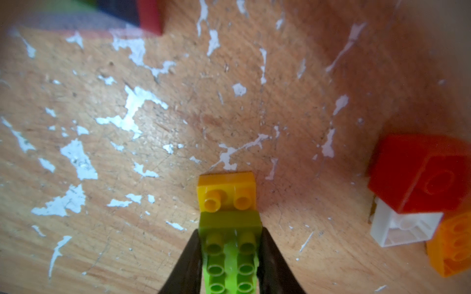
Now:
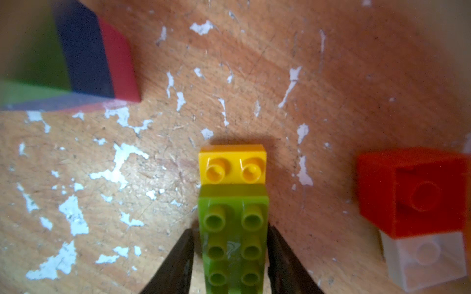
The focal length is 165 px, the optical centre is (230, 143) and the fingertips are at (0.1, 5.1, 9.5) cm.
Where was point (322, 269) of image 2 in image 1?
[317, 224]
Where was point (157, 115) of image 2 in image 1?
[182, 57]
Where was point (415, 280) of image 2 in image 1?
[391, 239]
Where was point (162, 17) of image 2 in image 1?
out of view
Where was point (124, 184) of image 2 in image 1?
[138, 134]
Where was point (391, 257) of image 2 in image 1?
[379, 222]
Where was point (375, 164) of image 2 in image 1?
[404, 148]
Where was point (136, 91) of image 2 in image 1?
[156, 19]
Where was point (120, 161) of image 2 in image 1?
[133, 107]
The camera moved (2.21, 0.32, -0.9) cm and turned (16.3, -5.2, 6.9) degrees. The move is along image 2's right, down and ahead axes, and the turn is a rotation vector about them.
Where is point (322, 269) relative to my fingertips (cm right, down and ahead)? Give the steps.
Same point in image 1: (317, 224)
Lens distortion: small
Without the rotation = (317, 224) rotated by (-16.3, 5.2, -6.9) degrees = (374, 286)
Shift in x = 374 - 322 = 52 px
Pixels from centre = 374 - 230 = 144 px
Depth = (focal length * move right - pixels from centre * move ahead) / shift = (165 * 2.21 - 144 * (-0.9)) / 52 = (364.65 - (-129.6)) / 52 = 494.25 / 52 = 9.5 cm
Right of the camera ≈ 5.3 cm
Down from the camera ≈ 6.8 cm
From the fingertips = (right, down, depth) - fingertips = (5.3, 6.8, 9.5) - (0.1, 5.1, 9.5) = (5.2, 1.7, 0.0) cm
Between the fingers? no
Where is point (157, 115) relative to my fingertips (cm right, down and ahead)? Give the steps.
Same point in image 1: (182, 57)
Lens distortion: small
Without the rotation = (182, 57) rotated by (-16.3, 5.2, -6.9) degrees = (195, 116)
Shift in x = 195 - 157 = 38 px
Pixels from centre = 195 - 230 = -35 px
Depth = (focal length * move right - pixels from centre * move ahead) / shift = (165 * 2.21 - (-35) * (-0.9)) / 38 = (364.65 - 31.5) / 38 = 333.15 / 38 = 8.8 cm
Right of the camera = (x - centre x) * depth / focal length = (157 - 230) * 8.8 / 165 = -3.9 cm
Down from the camera = (y - centre y) * depth / focal length = (115 - 143) * 8.8 / 165 = -1.5 cm
From the fingertips = (right, down, depth) - fingertips = (-3.9, -1.5, 8.8) - (0.1, 5.1, 9.5) = (-4.0, -6.6, -0.7) cm
Between the fingers? no
